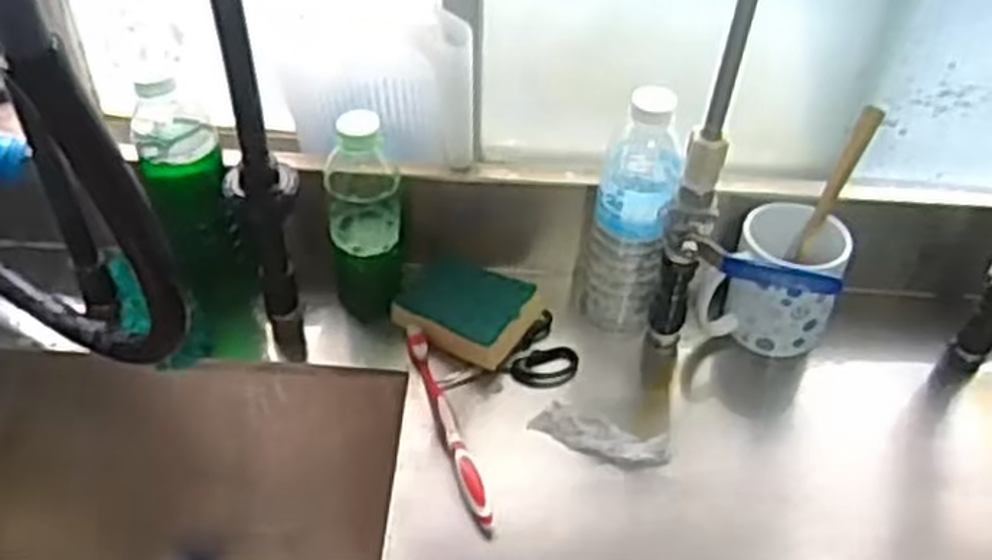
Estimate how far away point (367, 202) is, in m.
0.747
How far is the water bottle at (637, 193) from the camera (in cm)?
77.0
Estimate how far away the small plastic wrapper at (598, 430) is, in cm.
74.8
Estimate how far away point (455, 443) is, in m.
0.738
